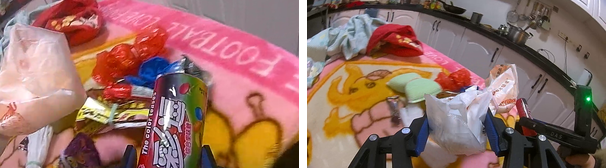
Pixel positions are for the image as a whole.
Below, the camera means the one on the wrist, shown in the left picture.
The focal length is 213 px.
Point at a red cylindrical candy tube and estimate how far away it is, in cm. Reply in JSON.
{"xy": [170, 152], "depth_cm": 9.4}
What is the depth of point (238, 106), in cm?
23.0
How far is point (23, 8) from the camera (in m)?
1.12
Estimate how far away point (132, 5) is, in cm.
58.7
